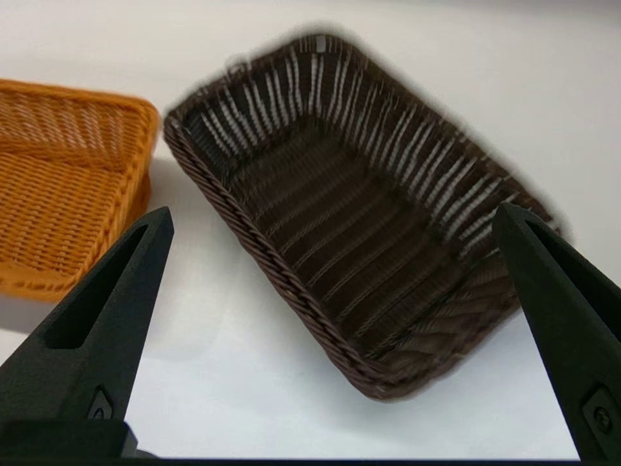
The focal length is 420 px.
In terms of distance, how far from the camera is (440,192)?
478 mm

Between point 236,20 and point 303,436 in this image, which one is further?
point 236,20

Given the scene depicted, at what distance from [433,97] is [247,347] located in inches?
17.07

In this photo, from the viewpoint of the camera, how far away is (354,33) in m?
0.644

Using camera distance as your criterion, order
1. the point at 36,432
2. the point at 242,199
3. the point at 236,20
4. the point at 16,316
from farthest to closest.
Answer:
the point at 236,20 > the point at 242,199 > the point at 16,316 > the point at 36,432

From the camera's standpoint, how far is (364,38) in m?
0.643

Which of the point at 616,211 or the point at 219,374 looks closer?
the point at 219,374

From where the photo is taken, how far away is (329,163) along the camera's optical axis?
52.0 cm

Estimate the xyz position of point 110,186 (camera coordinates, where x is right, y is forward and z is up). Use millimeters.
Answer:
(-222, 440, 53)

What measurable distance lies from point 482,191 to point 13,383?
455 mm

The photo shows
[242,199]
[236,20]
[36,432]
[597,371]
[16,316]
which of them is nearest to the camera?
[36,432]

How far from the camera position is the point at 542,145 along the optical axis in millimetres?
603

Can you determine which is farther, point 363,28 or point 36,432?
point 363,28

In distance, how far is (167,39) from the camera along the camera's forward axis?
22.95 inches

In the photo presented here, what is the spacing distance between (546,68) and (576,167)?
19.0 centimetres

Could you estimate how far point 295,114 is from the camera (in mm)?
529

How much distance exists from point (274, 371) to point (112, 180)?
27.2 centimetres

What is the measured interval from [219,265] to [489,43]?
1.844 ft

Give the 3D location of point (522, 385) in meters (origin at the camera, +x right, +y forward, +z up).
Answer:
(0.216, 0.433, -0.155)

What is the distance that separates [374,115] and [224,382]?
339 mm

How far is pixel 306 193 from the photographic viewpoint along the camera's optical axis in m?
0.492

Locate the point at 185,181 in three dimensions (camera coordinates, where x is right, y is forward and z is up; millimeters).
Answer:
(-144, 471, 59)

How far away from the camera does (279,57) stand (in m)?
0.472
